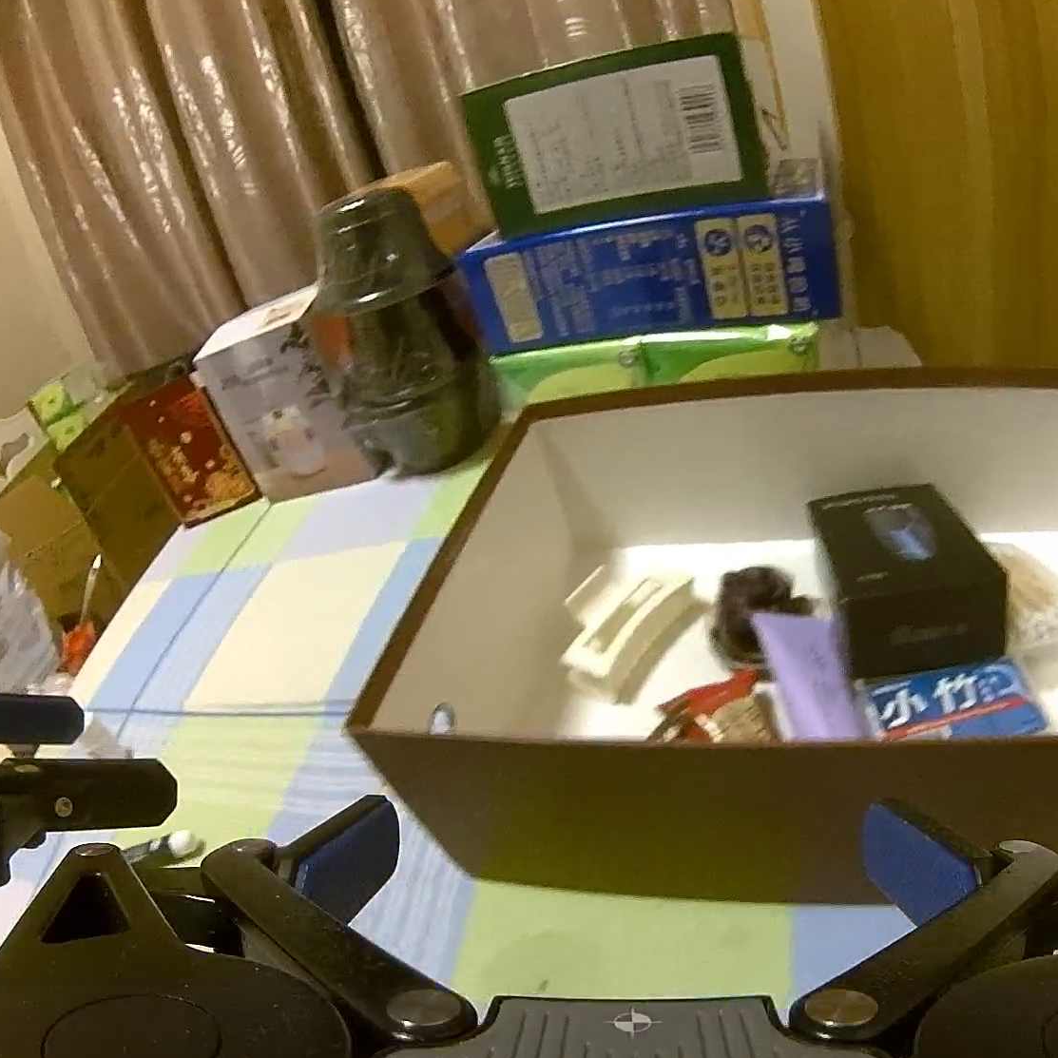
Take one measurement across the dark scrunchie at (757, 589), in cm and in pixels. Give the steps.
Real size ≈ 5.8 cm
Opposite edges: (717, 653), (785, 572)
Size in the image = sqrt((785 - 717)^2 + (653 - 572)^2) = 106 px
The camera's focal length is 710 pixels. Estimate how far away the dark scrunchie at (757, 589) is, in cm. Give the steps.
Depth = focal length * real size / size in the image = 710 * 5.8 / 106 = 38.8 cm
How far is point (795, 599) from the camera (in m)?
0.367
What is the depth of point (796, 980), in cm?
25.5
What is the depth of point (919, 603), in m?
0.292
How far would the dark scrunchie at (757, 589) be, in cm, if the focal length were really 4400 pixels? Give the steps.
Depth = focal length * real size / size in the image = 4400 * 5.8 / 106 = 240.8 cm
